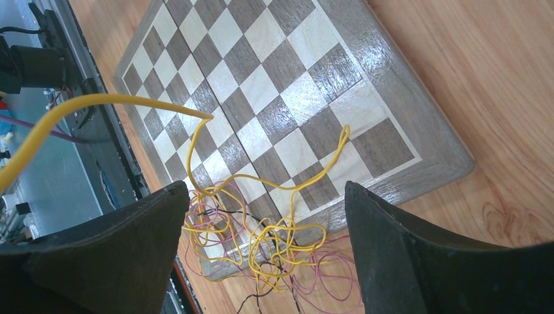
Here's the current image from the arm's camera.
pixel (x=325, y=90) depth value - 20 cm
dist pixel (x=97, y=90) to pixel (x=127, y=122) - 10 cm
closer: pixel (x=97, y=90) or pixel (x=259, y=74) - pixel (x=259, y=74)
camera-to-pixel (x=245, y=277) distance - 32 cm
measured distance pixel (x=97, y=78) to pixel (x=245, y=277) - 38 cm
depth reading for pixel (x=127, y=122) - 41 cm
pixel (x=97, y=78) camera range - 44 cm
pixel (x=183, y=123) z-depth - 30 cm
